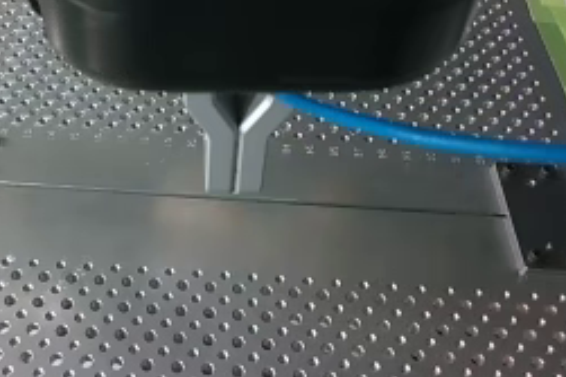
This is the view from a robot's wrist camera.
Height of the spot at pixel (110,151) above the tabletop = 0.0 cm
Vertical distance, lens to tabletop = 44.0 cm
